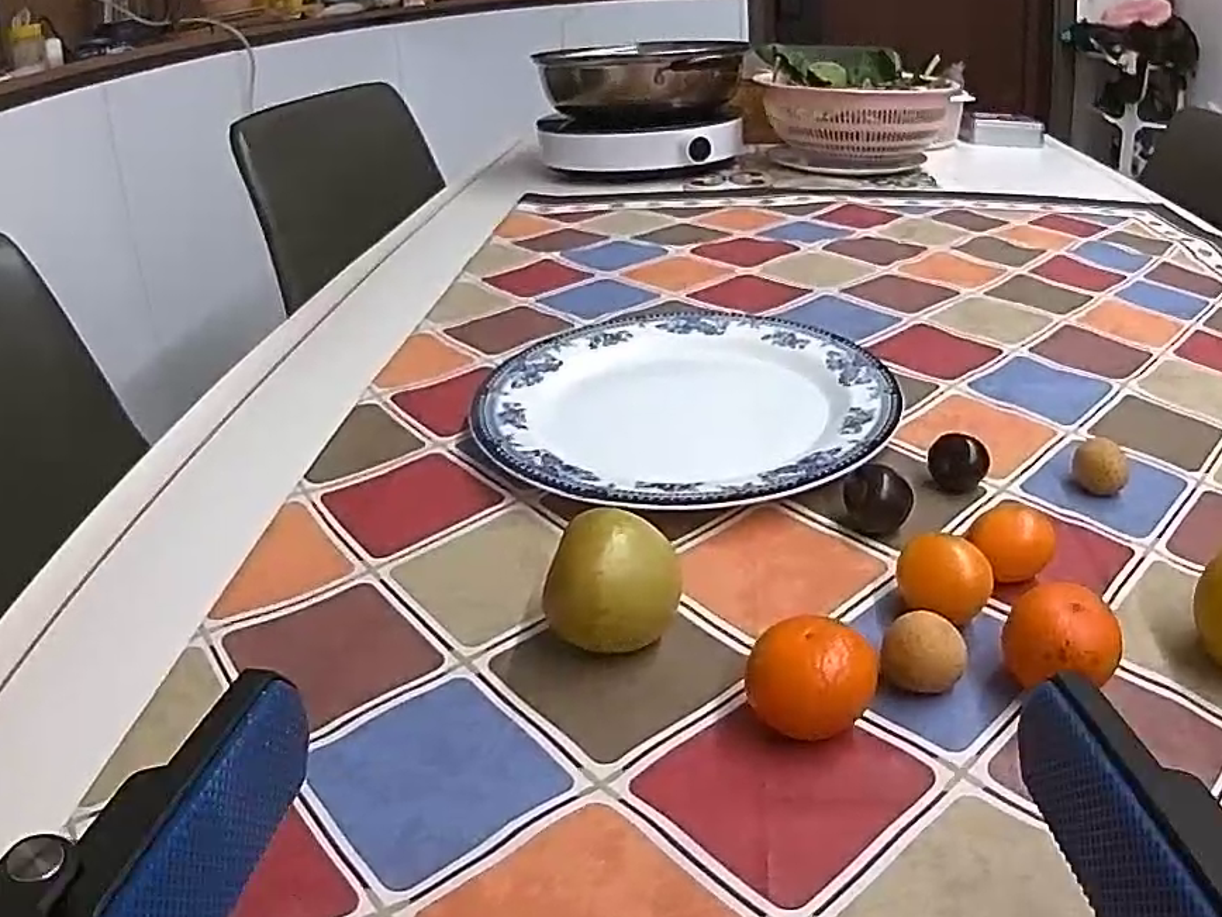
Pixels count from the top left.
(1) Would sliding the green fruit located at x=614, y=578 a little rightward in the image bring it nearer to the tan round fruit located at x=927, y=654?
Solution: yes
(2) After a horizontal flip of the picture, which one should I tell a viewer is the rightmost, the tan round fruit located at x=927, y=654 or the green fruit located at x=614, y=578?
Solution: the green fruit
